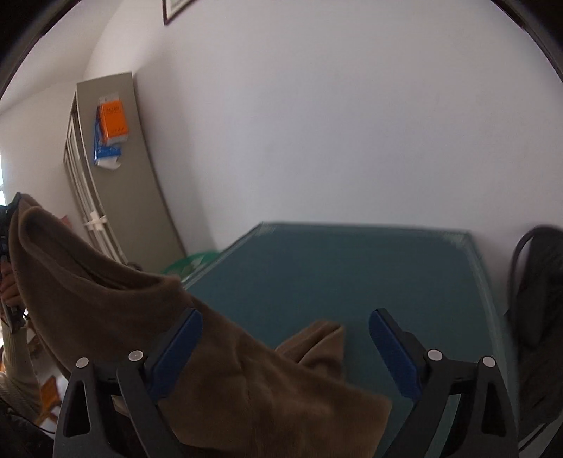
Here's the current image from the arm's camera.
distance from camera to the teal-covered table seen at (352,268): 54.9 centimetres
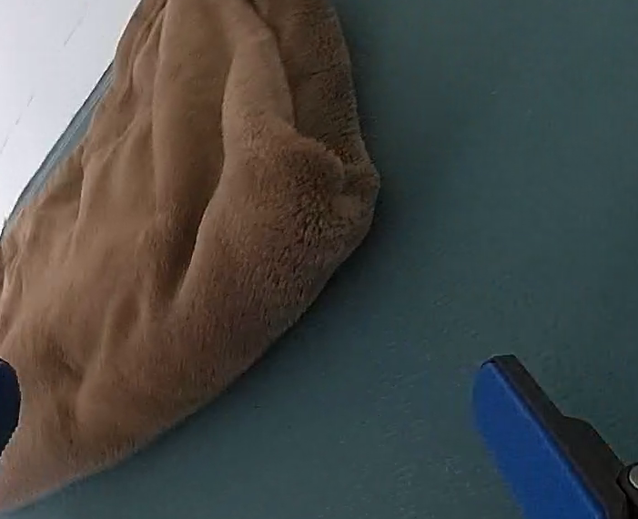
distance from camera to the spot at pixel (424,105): 23.3 centimetres
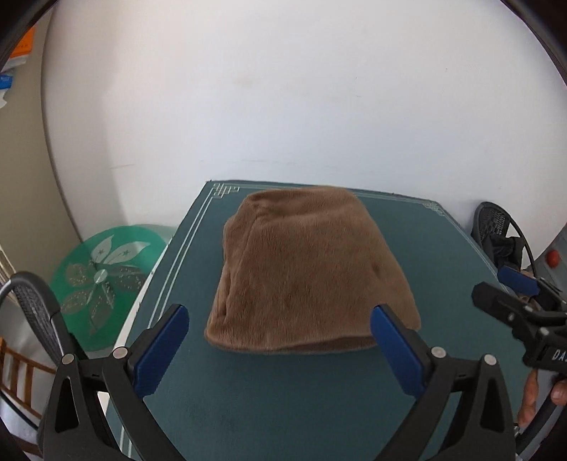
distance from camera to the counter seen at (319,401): 18.9 centimetres
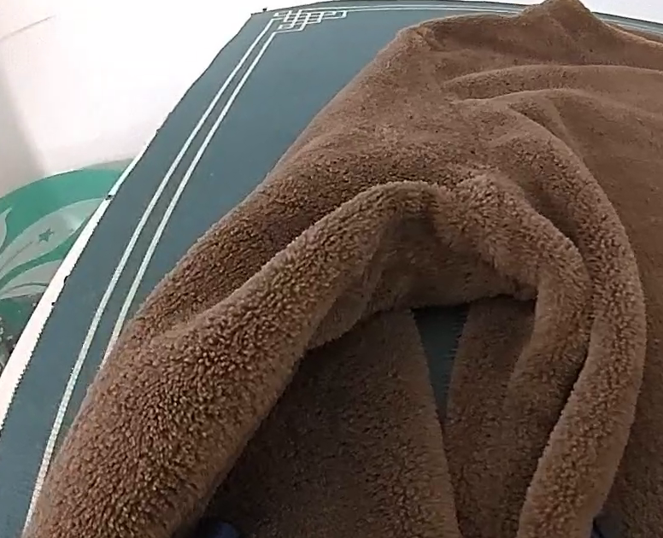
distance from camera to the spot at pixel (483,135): 18.1 centimetres
